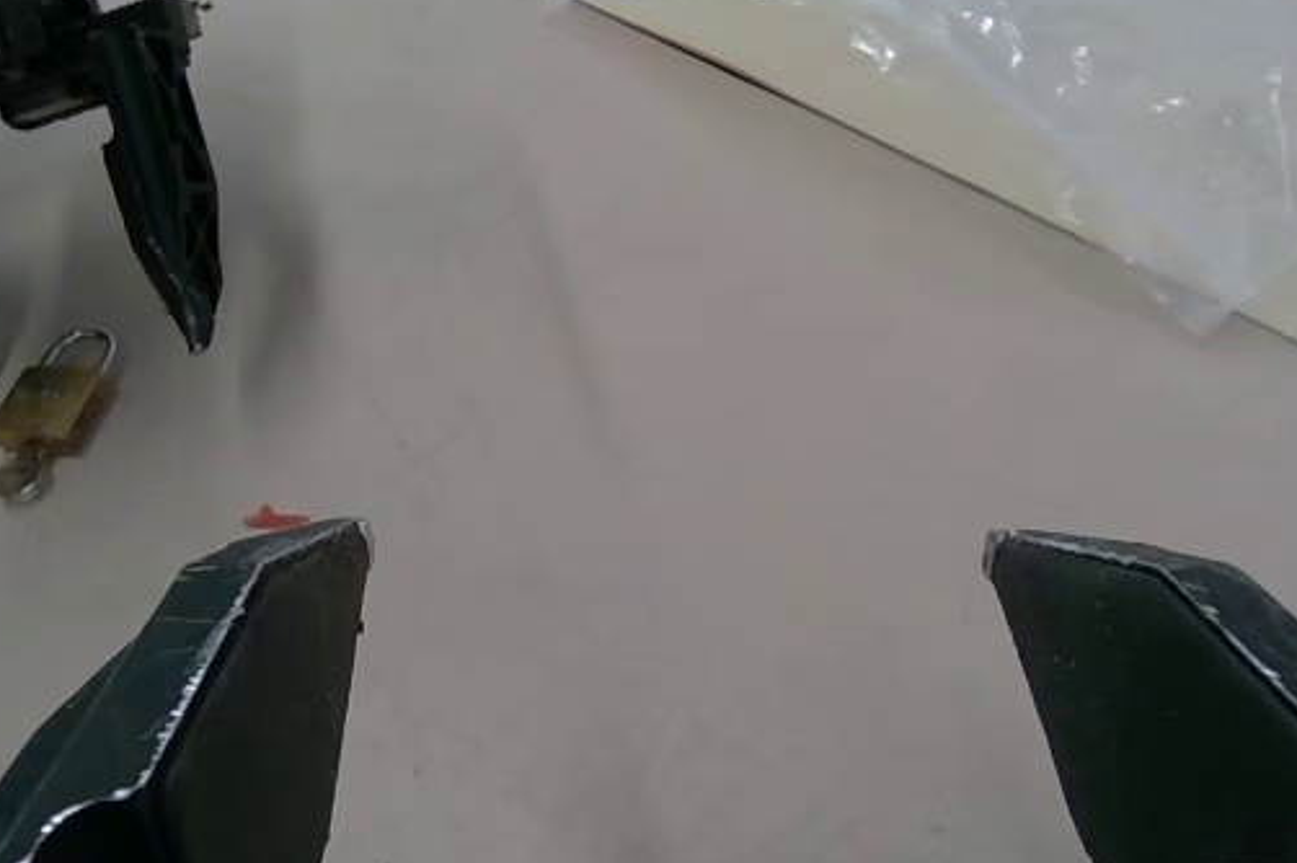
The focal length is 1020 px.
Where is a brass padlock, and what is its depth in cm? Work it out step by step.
Pixel: (47, 417)
Edge pixels: (13, 386), (87, 437)
Size in the image = sqrt((87 - 13)**2 + (437 - 386)**2) = 90 px
Actual size ~ 2.4 cm
Distance = focal length * actual size / size in the image = 1020 * 2.4 / 90 = 27.2 cm
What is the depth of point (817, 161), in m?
0.317
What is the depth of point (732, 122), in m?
0.332
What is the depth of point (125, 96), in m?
0.235
